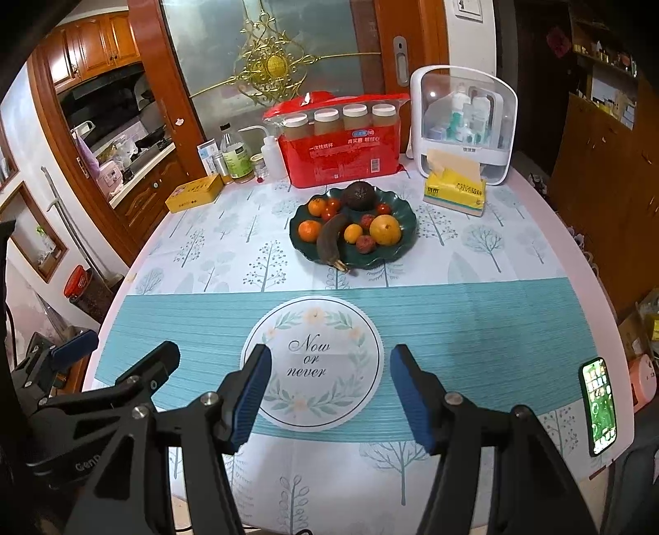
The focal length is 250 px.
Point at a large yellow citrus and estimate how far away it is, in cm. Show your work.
Pixel: (385, 229)
Edge pixels: (375, 217), (395, 243)
Apparent span = √((395 - 375)² + (243 - 217)²) = 33 px
Physical span ≈ 5.5 cm
Distance = focal length × physical span / apparent span = 250 × 5.5 / 33 = 41.7 cm
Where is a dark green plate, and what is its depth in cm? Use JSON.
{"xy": [401, 210], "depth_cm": 46.9}
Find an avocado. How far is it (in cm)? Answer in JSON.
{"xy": [358, 196], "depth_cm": 47.5}
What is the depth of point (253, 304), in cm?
40.5
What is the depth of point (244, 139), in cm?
62.6
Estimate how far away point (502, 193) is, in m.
0.50
